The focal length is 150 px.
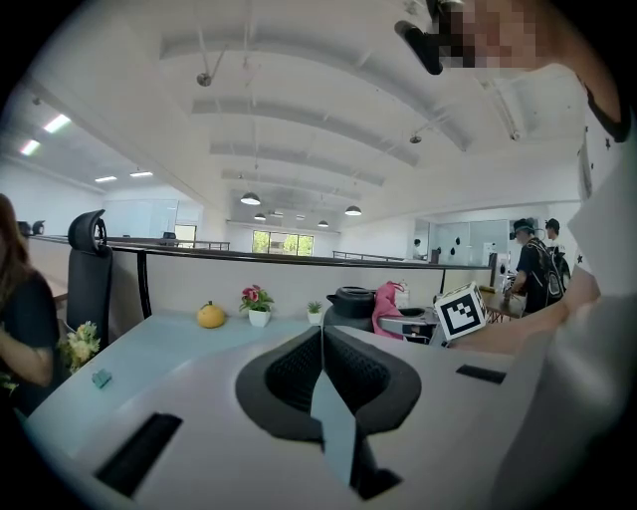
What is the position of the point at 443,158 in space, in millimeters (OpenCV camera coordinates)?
(3240, -2464, 2870)

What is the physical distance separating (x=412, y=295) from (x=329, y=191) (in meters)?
5.071

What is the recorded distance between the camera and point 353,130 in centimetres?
278.8

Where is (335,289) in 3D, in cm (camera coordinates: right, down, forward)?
(7.6, 16.6, 67.3)

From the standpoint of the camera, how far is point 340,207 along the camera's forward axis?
614.7 cm

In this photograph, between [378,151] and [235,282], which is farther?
[378,151]

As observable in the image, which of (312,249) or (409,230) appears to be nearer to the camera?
(409,230)

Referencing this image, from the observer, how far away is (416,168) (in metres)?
3.535

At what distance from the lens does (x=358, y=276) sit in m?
0.707

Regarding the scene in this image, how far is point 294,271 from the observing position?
2.008ft

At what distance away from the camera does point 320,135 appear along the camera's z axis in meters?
3.024

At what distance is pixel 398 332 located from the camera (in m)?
0.240

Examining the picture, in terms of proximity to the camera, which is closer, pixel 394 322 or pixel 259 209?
pixel 394 322

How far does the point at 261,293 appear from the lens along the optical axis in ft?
1.678

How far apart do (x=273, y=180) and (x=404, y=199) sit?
4.334 metres

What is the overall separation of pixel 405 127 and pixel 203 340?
13.473 feet

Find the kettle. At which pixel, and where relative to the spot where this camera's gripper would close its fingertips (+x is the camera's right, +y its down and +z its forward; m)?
(351, 305), offset (0.062, 0.059, 0.198)

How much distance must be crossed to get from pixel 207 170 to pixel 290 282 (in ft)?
15.799
